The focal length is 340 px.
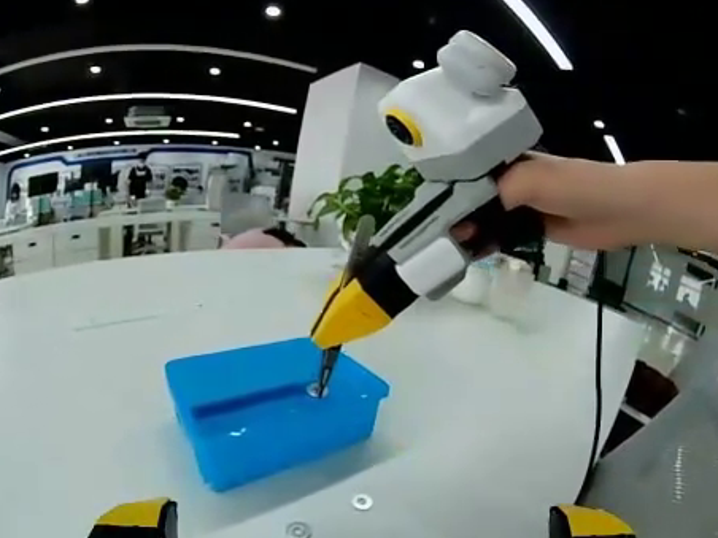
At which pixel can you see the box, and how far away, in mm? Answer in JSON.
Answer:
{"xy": [269, 448], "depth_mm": 203}

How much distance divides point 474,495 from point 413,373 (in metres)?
0.209

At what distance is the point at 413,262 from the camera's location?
0.165 m

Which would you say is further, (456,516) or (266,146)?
(266,146)

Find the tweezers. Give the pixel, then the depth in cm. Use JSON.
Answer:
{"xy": [329, 368], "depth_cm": 20.9}

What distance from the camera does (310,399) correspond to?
32.2 centimetres

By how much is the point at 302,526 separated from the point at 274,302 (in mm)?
479

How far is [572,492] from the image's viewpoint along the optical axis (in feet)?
0.692

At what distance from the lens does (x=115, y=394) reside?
10.51 inches

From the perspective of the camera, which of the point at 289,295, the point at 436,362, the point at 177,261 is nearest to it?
the point at 436,362

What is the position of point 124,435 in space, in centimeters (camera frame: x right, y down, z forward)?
(-21.1, 13.2, 21.5)

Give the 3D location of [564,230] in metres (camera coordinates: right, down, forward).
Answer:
(0.126, -0.030, 0.181)

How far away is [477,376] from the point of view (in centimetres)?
43.0

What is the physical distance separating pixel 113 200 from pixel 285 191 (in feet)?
8.728

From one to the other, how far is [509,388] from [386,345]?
0.193 m

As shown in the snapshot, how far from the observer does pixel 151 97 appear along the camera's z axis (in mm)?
3584

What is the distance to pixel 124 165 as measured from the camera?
159.83 inches

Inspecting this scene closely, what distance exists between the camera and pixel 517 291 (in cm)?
70.1

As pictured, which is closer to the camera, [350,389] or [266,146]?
[350,389]
